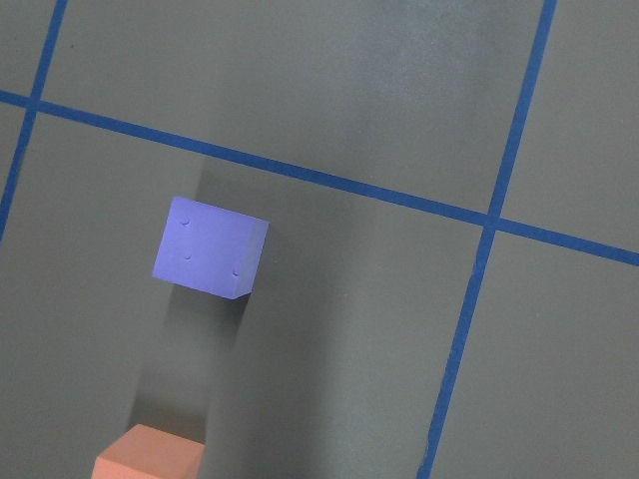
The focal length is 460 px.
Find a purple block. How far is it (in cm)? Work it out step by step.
Location: (210, 251)
Opposite edges: (199, 289), (221, 208)
Apparent span = √((221 - 199)² + (289 - 208)²) = 84 px
Physical span ≈ 5.9 cm
Distance from the camera = focal length × physical span / apparent span = 460 × 5.9 / 84 = 32.3 cm
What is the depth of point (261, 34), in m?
0.389
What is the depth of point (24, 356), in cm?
39.8
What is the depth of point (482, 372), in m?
0.371
